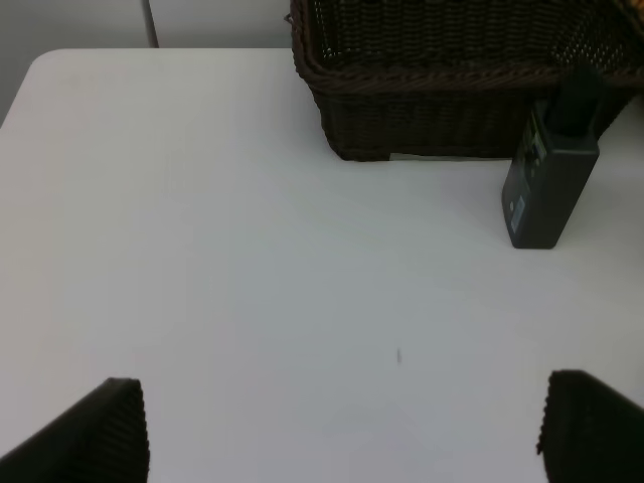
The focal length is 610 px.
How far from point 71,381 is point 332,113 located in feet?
0.894

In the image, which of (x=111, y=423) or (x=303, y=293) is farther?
(x=303, y=293)

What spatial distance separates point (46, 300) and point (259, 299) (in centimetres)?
15.0

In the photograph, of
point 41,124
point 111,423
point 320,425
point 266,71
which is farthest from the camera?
point 266,71

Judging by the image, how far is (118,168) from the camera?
0.526m

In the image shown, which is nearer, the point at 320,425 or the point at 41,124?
the point at 320,425

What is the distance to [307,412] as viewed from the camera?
0.388 metres

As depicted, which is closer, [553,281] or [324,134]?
[553,281]

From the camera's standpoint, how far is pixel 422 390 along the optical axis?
399mm

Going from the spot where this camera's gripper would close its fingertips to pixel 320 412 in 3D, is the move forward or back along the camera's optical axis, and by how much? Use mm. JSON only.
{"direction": "forward", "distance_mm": 264}

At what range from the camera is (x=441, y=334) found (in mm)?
427

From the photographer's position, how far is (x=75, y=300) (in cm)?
43.8

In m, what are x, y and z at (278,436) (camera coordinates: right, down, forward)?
(-0.030, 0.117, 0.377)

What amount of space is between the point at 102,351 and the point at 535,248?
32.8 cm

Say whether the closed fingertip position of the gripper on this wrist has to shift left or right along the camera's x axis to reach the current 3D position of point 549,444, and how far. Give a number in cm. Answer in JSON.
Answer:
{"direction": "right", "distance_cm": 4.0}

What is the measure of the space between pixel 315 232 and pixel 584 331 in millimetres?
209

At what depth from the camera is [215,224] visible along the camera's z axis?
0.487 meters

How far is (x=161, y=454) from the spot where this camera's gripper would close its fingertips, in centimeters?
28.2

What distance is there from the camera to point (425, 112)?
0.486 m

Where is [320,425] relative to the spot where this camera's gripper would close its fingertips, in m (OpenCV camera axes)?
(-0.008, 0.082, 0.259)

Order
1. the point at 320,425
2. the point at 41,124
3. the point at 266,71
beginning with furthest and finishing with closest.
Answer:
the point at 266,71 → the point at 41,124 → the point at 320,425

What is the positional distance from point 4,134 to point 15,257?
14.9cm

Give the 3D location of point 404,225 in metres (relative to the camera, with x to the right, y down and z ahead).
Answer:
(0.062, -0.016, 0.491)

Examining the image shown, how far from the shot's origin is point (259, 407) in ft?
1.276

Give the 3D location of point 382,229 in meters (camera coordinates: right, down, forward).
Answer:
(0.045, -0.012, 0.489)

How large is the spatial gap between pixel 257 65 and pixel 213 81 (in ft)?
0.161

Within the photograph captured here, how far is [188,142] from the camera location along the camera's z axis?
54.9cm
